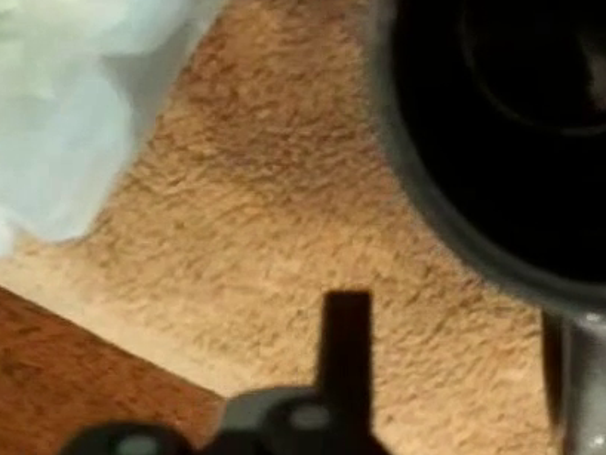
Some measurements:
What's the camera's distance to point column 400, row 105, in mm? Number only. 149
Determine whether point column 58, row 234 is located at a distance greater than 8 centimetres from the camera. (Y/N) Y
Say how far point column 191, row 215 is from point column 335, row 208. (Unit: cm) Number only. 3.1
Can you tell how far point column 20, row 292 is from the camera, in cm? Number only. 24.7
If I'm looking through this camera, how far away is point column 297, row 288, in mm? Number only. 237
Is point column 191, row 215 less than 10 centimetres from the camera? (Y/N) N
